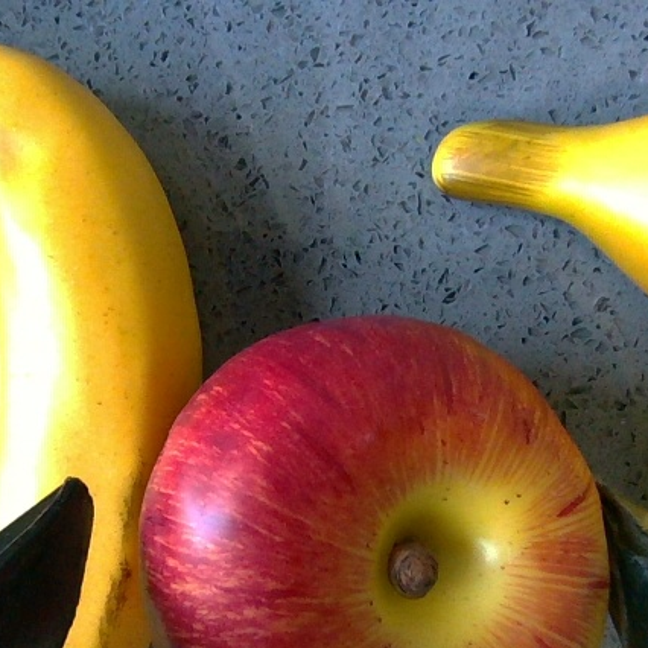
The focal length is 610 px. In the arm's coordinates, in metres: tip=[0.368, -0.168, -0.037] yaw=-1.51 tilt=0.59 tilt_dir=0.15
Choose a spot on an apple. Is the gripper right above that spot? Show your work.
Apple: pixel (294, 458)
Spot straight below the gripper: (330, 500)
Gap right in the image ≈ -0.006 m
Gap up in the image ≈ 0.008 m
Image right, in the arm's axes = (cos(yaw), sin(yaw)) = (cos(-1.51), sin(-1.51)) = (0.061, -0.998)
Image up, in the arm's axes = (-sin(yaw), cos(yaw)) = (0.998, 0.061)
Move = gap right × image right + gap up × image up = -0.006 × (0.061, -0.998) + 0.008 × (0.998, 0.061) = (0.008, 0.006) m
New position = tip + move = (0.368, -0.168) + (0.008, 0.006) = (0.376, -0.162) m
Distance to move = √(0.008² + 0.006²) = 0.010 m
Lined up (within 0.02 m)? 0.010 < 0.02, so yes
